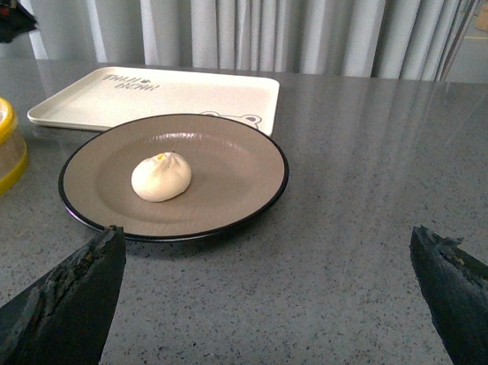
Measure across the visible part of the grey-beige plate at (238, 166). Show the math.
Real size ≈ 21.2 cm
Edge pixels: (59, 188), (287, 167)
Size in pixels = √((287 - 59)² + (188 - 167)²) = 229 px
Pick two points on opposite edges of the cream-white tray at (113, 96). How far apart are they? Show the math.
Real size ≈ 38.5 cm
Edge pixels: (50, 97), (277, 103)
Size in pixels = √((277 - 50)² + (103 - 97)²) = 227 px
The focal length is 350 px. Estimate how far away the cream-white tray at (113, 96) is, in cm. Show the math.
Depth = focal length × real size / size in pixels = 350 × 38.5 / 227 = 59.4 cm
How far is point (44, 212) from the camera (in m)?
0.355
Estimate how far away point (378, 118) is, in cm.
56.7
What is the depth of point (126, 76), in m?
0.731
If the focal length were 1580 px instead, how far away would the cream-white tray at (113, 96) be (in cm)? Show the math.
Depth = focal length × real size / size in pixels = 1580 × 38.5 / 227 = 268.0 cm
